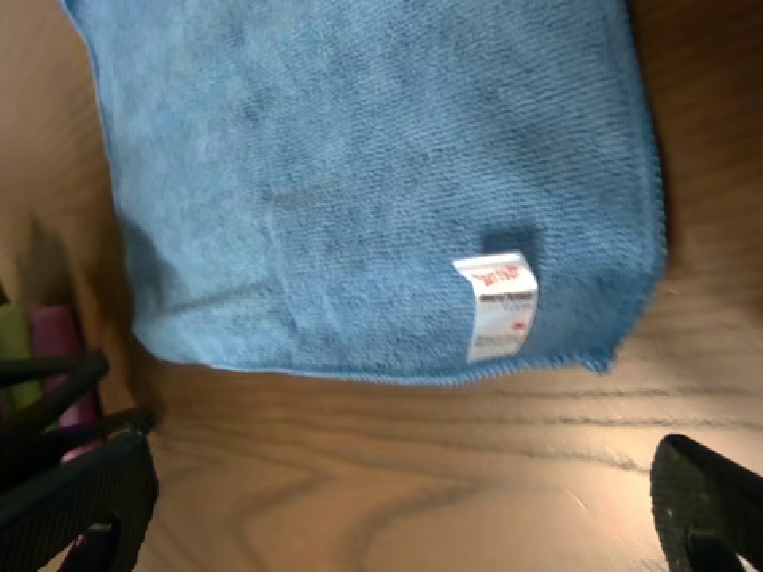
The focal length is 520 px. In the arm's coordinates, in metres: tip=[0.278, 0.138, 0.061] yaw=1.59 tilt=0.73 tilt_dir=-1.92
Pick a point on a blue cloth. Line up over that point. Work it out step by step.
Blue cloth: pixel (360, 140)
Where the gripper would land: (557, 369)
Gap right in the picture ≈ -0.077 m
Gap up in the picture ≈ 0.067 m
Picture right, in the arm's axes = (cos(yaw), sin(yaw)) = (cos(1.59), sin(1.59)) = (-0.019, 1.000)
Picture up, in the arm's axes = (-sin(yaw), cos(yaw)) = (-1.000, -0.019)
Move = gap right * picture right + gap up * picture up = -0.077 * (-0.019, 1.000) + 0.067 * (-1.000, -0.019) = (-0.066, -0.078) m
Goal = tip + move = (0.278, 0.138) + (-0.066, -0.078) = (0.212, 0.060) m
Distance to move = sqrt((-0.066)^2 + (-0.078)^2) = 0.102 m
Lined up before moving (within 0.02 m)? 0.102 >= 0.02, so no
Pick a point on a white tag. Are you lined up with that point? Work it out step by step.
White tag: pixel (498, 272)
Where the gripper would land: (557, 369)
Gap right in the picture ≈ -0.016 m
Gap up in the picture ≈ 0.027 m
Picture right, in the arm's axes = (cos(yaw), sin(yaw)) = (cos(1.59), sin(1.59)) = (-0.019, 1.000)
Picture up, in the arm's axes = (-sin(yaw), cos(yaw)) = (-1.000, -0.019)
Move = gap right * picture right + gap up * picture up = -0.016 * (-0.019, 1.000) + 0.027 * (-1.000, -0.019) = (-0.027, -0.017) m
Goal = tip + move = (0.278, 0.138) + (-0.027, -0.017) = (0.251, 0.121) m
Distance to move = sqrt((-0.027)^2 + (-0.017)^2) = 0.032 m
Lined up (within 0.02 m)? 0.032 >= 0.02, so no
